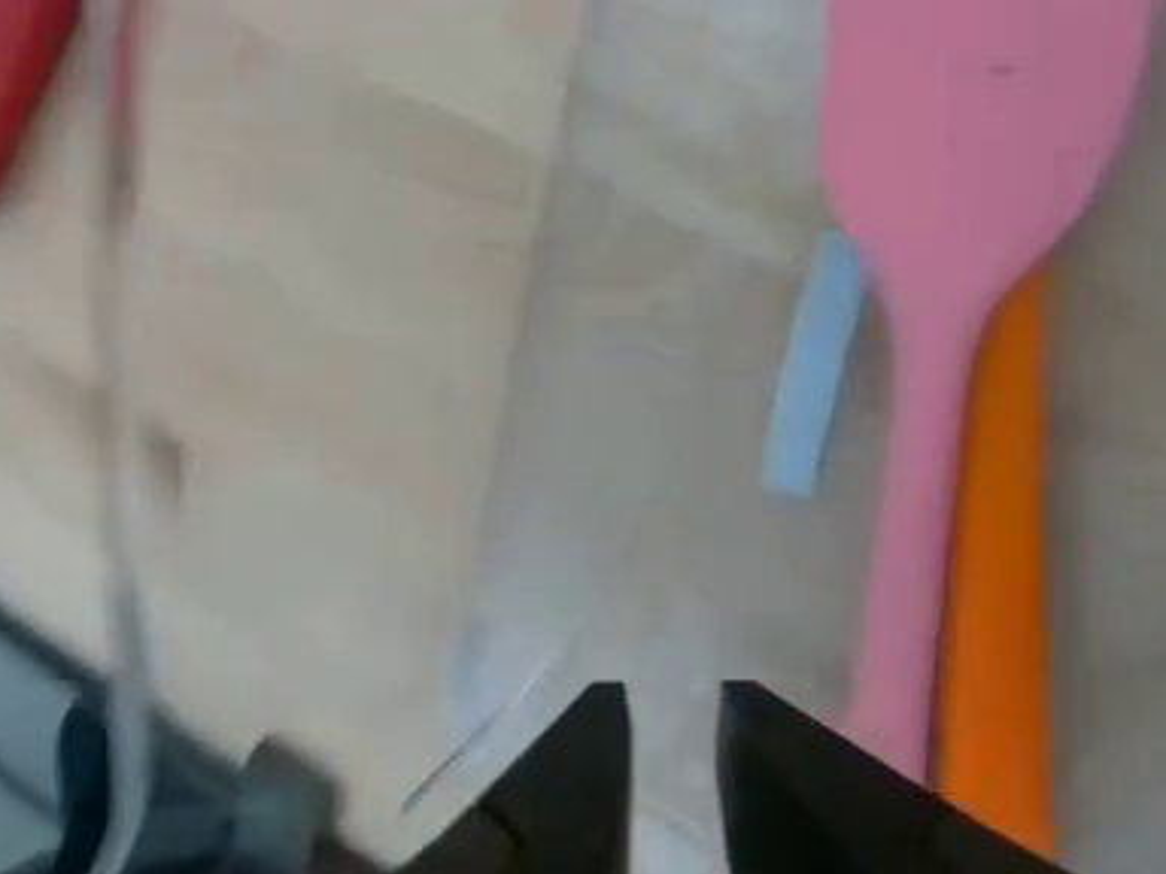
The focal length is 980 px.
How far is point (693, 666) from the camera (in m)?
0.195
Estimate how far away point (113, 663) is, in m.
0.284
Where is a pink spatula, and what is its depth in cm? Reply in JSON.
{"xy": [933, 365], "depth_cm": 14.3}
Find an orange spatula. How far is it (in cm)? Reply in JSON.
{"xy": [994, 578], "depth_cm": 14.9}
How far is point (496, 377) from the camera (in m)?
0.188
